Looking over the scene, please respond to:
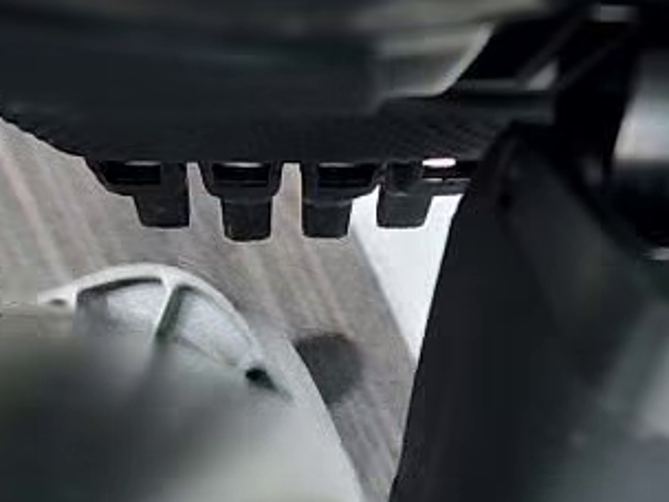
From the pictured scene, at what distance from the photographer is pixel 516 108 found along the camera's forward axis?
65mm

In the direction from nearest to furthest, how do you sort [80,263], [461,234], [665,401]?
[665,401] < [461,234] < [80,263]

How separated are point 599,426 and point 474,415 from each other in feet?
0.04

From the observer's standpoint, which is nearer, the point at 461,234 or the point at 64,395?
the point at 461,234

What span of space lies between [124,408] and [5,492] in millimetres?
23

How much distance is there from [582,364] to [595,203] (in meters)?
0.01

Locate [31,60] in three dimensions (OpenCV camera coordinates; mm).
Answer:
(-26, -16, 57)

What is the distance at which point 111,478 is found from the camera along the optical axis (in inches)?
3.29

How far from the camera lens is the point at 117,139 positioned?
0.261 ft

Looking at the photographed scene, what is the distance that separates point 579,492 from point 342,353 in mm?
580

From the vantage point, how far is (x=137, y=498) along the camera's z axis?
8.3cm

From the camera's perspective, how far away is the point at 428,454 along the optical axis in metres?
0.06

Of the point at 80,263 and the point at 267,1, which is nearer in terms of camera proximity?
the point at 267,1

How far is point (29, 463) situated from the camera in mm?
80

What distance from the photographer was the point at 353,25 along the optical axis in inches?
2.07

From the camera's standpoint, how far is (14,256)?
21.10 inches

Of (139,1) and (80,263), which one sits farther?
(80,263)

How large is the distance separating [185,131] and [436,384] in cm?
3.9

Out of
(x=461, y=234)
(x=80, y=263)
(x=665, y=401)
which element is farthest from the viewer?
(x=80, y=263)

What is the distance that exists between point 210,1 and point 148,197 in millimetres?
73

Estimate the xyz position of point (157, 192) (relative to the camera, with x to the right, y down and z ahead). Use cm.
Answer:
(-3.1, -1.0, 11.8)

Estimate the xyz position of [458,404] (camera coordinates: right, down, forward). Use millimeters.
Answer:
(11, 14, 58)

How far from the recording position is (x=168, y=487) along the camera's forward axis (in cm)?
8.7
